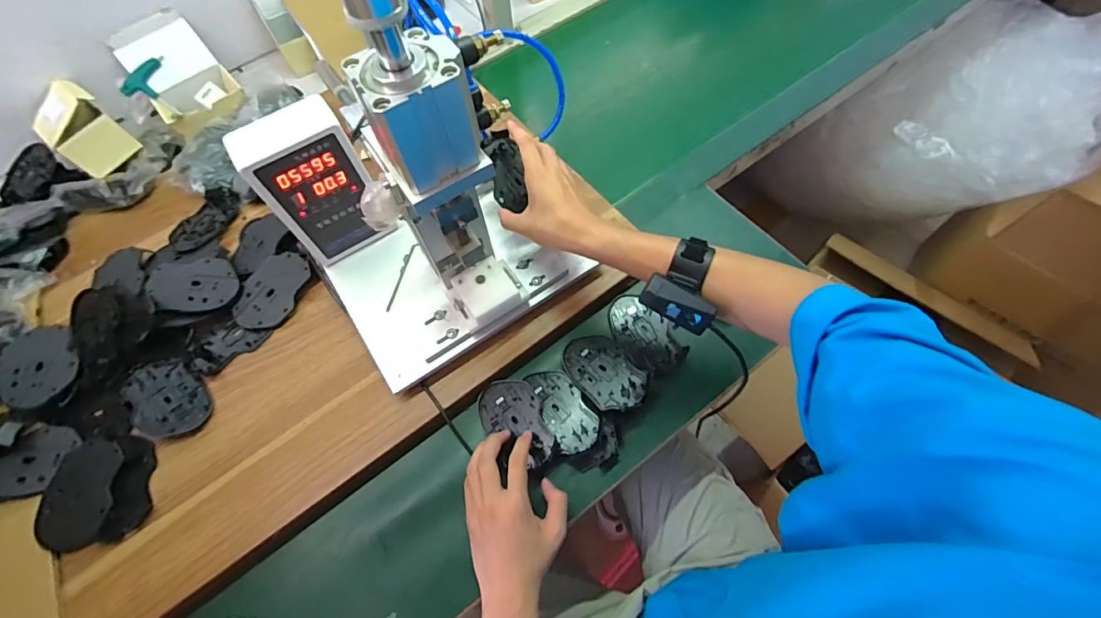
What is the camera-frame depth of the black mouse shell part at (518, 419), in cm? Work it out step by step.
Opposite edges: (496, 381), (532, 484)
True span parallel to the image plane ≈ 12.8 cm
Span in the image = sqrt((532 - 496)^2 + (484 - 381)^2) = 109 px
Focal length ≈ 470 px
Depth = focal length * true span / span in the image = 470 * 12.8 / 109 = 55.2 cm
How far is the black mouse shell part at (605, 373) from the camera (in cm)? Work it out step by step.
Opposite edges: (572, 339), (637, 406)
True span parallel to the image plane ≈ 11.3 cm
Span in the image = sqrt((637 - 572)^2 + (406 - 339)^2) = 93 px
Depth = focal length * true span / span in the image = 470 * 11.3 / 93 = 57.1 cm
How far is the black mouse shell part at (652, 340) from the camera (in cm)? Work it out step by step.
Opposite edges: (614, 300), (676, 368)
True span parallel to the image plane ≈ 11.7 cm
Span in the image = sqrt((676 - 614)^2 + (368 - 300)^2) = 92 px
Depth = focal length * true span / span in the image = 470 * 11.7 / 92 = 59.8 cm
